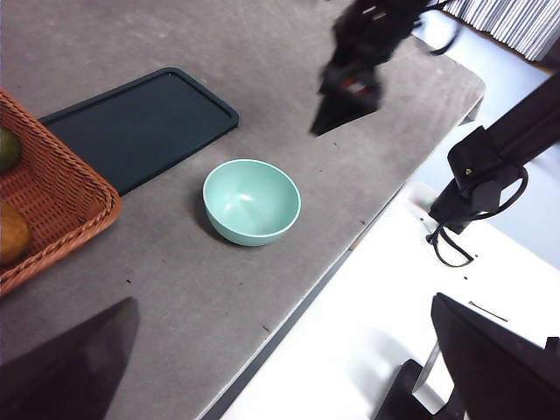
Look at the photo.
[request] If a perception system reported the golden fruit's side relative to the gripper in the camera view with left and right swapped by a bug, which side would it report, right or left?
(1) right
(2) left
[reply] (1) right
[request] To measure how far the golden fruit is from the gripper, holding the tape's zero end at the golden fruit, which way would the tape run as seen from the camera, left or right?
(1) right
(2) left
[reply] (1) right
